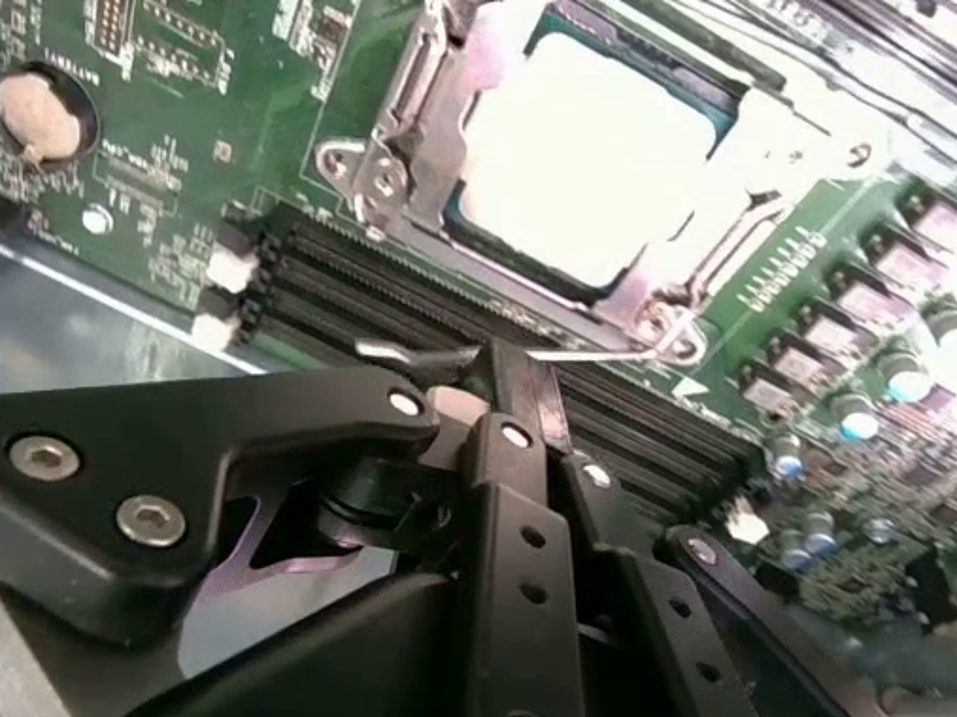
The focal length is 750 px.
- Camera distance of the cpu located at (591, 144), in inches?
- approximately 5.9 in
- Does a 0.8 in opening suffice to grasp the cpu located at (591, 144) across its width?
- no
